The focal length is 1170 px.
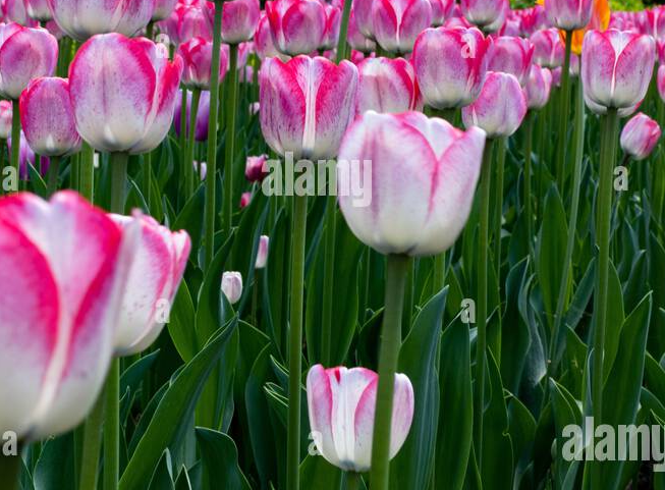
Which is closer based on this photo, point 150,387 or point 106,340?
point 106,340

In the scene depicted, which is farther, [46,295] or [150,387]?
[150,387]

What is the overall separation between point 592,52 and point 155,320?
4.07 ft

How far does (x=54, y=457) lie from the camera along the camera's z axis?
3.85 ft

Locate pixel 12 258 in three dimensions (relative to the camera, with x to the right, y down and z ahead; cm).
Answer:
(-13, 1, 47)

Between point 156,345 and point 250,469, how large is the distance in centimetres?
25

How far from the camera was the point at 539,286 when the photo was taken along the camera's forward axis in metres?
2.51

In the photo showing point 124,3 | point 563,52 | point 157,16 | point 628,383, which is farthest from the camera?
point 563,52

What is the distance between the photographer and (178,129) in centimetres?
362

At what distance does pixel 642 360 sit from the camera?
5.86 feet

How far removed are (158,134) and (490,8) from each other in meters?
1.90

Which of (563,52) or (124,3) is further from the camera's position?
(563,52)

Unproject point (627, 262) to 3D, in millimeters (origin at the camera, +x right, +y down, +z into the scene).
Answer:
(658, 38, 2619)

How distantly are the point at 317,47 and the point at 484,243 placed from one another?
538 millimetres

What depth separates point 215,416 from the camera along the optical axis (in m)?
1.64

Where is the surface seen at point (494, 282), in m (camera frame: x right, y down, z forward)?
(0.31, 0.07, 2.25)

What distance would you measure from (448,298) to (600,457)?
350mm

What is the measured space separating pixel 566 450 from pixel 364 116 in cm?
99

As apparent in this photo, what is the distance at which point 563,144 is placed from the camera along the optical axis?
10.6 ft

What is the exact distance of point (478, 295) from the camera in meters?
2.03

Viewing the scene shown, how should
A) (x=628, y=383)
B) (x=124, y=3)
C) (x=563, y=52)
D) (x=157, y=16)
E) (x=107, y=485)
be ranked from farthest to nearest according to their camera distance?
(x=563, y=52), (x=157, y=16), (x=628, y=383), (x=124, y=3), (x=107, y=485)

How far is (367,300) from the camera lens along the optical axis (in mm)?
2114

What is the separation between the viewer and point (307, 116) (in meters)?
1.25
